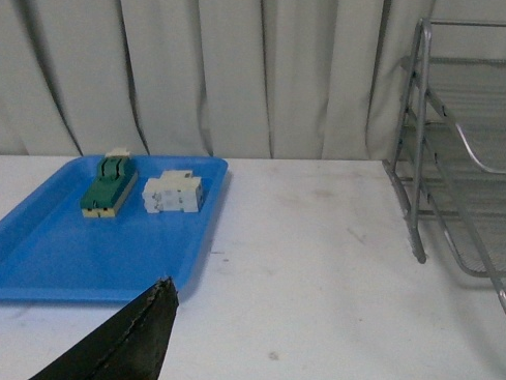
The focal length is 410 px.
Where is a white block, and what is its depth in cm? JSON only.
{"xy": [173, 193], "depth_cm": 58.4}
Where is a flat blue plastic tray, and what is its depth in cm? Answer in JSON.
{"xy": [63, 255], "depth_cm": 51.4}
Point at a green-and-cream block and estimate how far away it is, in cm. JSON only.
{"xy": [109, 186], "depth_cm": 60.4}
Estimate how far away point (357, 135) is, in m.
0.716
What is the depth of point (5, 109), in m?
0.690
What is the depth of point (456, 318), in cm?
44.5
